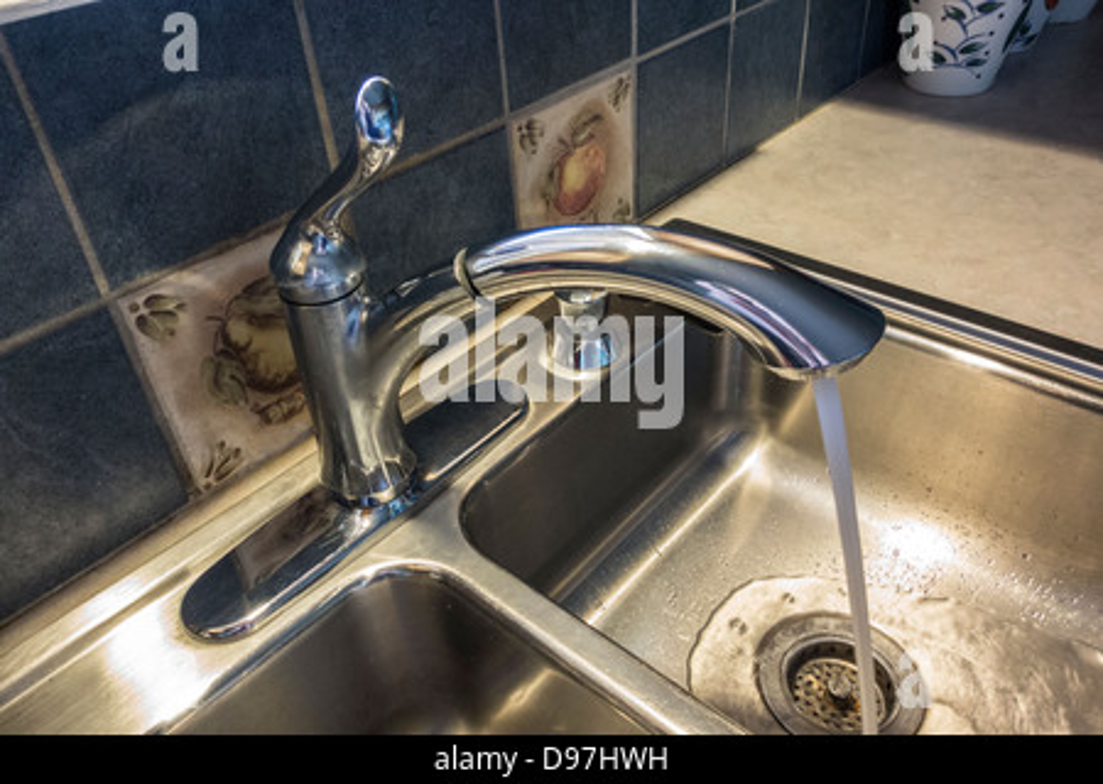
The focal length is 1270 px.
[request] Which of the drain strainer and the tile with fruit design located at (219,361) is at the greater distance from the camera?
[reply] the drain strainer
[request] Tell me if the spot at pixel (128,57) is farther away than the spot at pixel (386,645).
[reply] nope
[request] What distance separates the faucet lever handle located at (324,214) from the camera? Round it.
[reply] 58 centimeters
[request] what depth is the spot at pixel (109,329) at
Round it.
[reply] 61 centimeters
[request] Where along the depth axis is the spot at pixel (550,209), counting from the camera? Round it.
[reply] 83 centimeters
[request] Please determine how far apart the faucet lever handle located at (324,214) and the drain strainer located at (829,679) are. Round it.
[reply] 42 centimeters
